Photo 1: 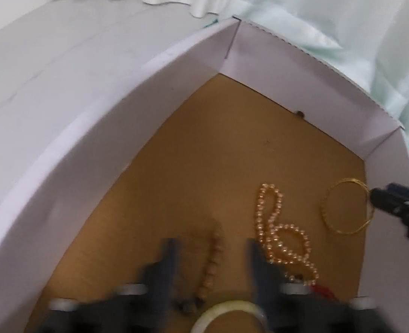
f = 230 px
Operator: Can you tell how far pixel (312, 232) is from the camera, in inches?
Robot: 9.1
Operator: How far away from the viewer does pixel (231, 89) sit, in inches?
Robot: 13.0
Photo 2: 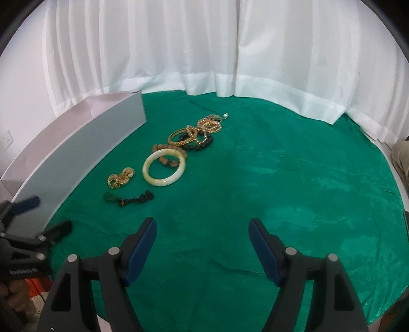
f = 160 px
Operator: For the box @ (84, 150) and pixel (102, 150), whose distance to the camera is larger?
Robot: pixel (102, 150)
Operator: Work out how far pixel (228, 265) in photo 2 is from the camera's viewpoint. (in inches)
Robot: 6.8
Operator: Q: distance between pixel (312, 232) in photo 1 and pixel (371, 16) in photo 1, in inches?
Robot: 20.4
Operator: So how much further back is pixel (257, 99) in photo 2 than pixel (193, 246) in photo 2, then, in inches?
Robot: 13.1
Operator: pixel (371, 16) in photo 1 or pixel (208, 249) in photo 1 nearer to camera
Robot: pixel (208, 249) in photo 1
